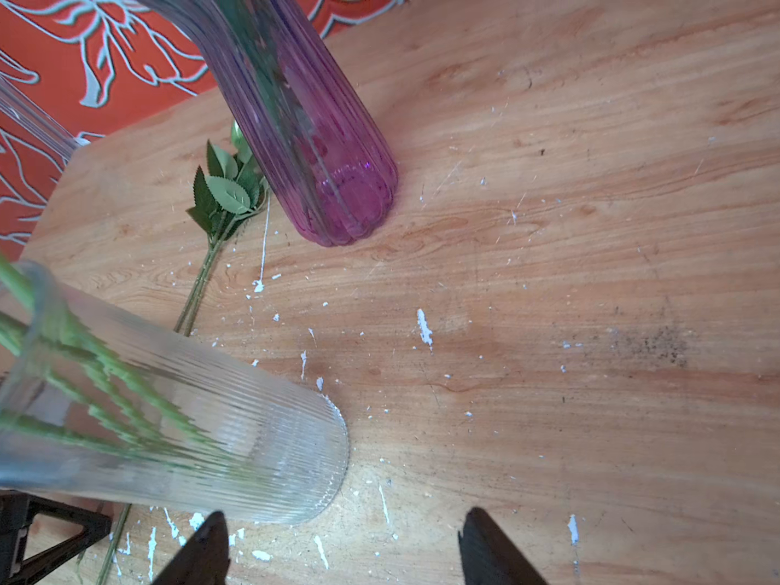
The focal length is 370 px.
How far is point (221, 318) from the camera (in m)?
0.369
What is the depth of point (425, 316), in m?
0.275
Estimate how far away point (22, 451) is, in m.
0.106
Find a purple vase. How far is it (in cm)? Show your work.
Location: (318, 142)
Edges: (241, 127), (336, 63)
Size in the image = sqrt((336 - 241)**2 + (127 - 63)**2) = 115 px
Physical size ~ 7.7 cm
Distance = focal length * physical size / size in the image = 370 * 7.7 / 115 = 24.8 cm
